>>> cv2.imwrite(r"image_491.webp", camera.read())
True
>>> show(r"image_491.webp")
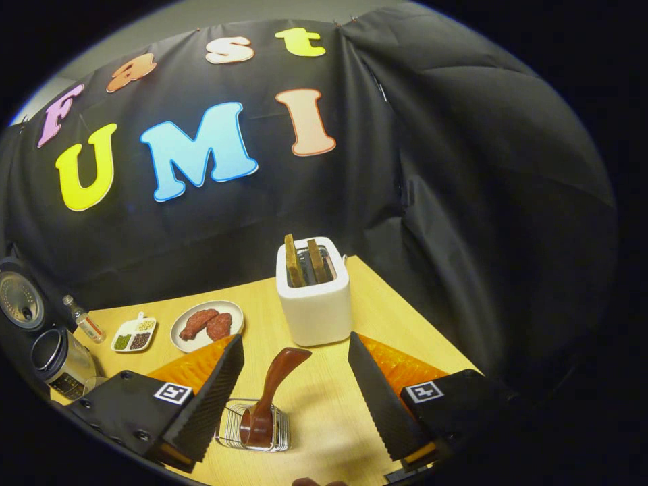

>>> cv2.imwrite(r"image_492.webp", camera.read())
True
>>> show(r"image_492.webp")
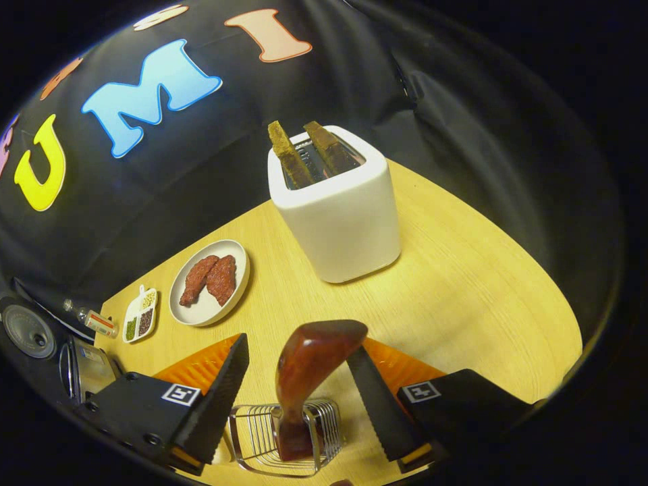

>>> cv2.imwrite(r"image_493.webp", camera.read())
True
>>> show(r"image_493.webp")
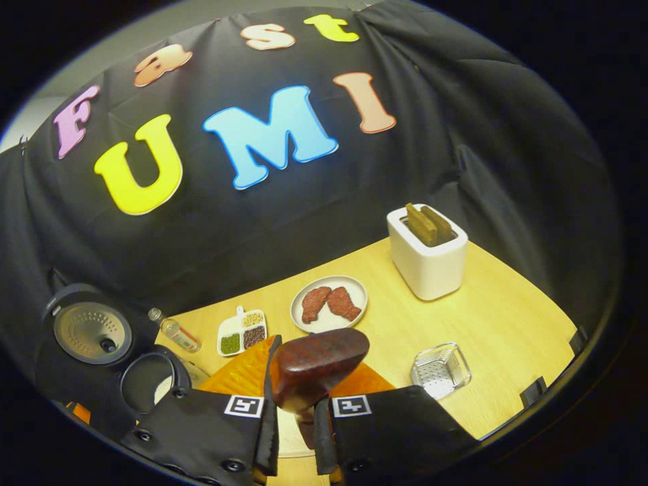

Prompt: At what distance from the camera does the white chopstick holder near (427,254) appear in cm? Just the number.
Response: 38.1

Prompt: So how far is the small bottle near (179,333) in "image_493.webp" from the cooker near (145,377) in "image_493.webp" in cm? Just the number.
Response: 19.1

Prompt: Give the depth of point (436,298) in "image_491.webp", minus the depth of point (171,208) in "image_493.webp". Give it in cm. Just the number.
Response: 17.1

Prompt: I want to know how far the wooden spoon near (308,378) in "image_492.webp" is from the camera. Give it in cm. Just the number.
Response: 7.5

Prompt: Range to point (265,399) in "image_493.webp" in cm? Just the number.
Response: 6.4

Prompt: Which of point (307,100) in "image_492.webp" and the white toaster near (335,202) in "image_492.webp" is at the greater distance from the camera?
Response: point (307,100) in "image_492.webp"

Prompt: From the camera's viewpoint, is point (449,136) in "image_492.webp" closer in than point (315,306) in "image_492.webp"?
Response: No.

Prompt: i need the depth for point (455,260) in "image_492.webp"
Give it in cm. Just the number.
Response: 24.8

